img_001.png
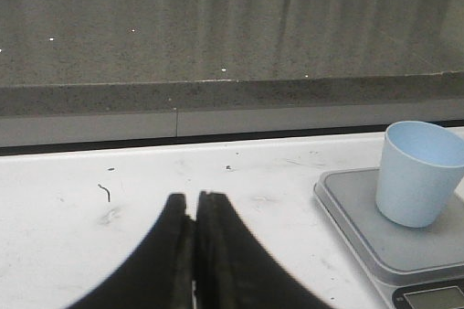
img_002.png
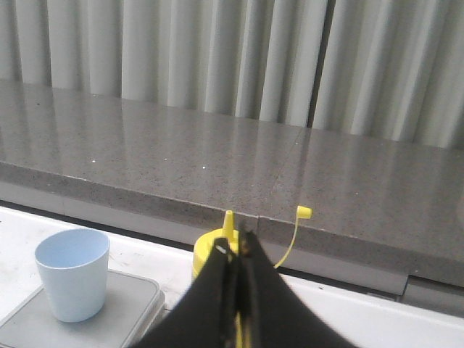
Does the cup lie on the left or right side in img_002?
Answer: Left.
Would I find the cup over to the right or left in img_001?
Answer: Right.
